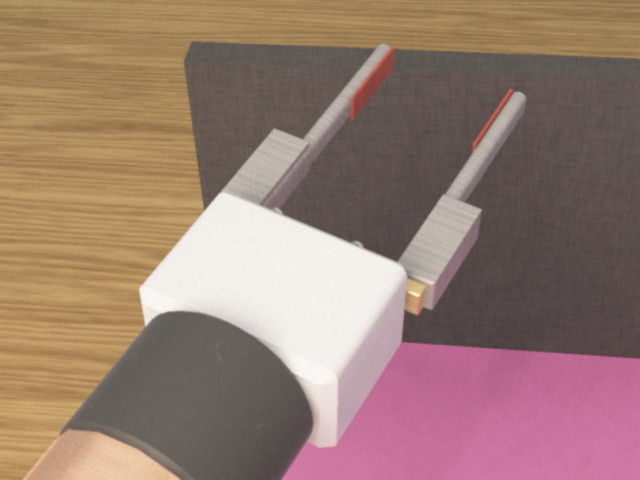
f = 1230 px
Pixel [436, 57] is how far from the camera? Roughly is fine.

roughly 0.65 m

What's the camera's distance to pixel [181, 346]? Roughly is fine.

roughly 0.40 m

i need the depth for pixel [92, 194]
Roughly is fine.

roughly 1.91 m

